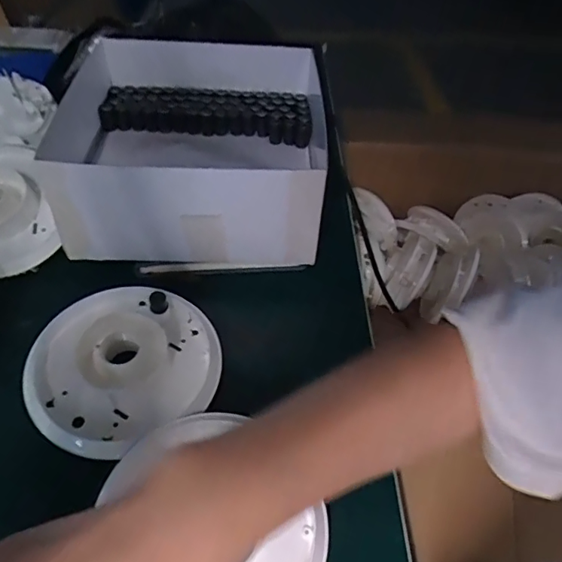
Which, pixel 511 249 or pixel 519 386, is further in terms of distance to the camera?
pixel 511 249

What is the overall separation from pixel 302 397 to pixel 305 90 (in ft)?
1.171

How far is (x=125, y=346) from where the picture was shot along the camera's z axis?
0.329m

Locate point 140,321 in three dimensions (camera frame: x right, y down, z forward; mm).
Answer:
(-96, 28, 340)

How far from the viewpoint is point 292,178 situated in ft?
1.091

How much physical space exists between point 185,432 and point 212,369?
5.8 centimetres

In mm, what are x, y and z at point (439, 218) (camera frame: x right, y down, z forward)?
(260, -102, 813)

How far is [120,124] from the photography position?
0.473 meters

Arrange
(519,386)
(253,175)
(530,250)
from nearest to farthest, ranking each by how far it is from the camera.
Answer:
(519,386), (253,175), (530,250)

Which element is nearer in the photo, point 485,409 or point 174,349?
point 485,409

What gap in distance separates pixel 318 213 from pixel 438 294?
469 millimetres

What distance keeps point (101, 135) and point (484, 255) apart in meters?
0.600

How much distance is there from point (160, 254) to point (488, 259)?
0.583 metres

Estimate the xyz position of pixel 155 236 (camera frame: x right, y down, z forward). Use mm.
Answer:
(-95, -34, 377)

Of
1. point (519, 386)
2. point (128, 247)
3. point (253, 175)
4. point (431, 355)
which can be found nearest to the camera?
point (519, 386)

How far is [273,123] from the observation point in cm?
47.4

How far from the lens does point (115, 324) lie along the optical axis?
1.117 feet

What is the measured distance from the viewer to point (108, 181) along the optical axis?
1.117ft

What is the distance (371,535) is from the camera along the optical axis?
285 mm

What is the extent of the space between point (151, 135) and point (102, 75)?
0.073 meters

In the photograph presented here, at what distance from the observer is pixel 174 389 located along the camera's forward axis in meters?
0.334

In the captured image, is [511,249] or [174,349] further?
[511,249]

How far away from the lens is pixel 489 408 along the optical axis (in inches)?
9.33
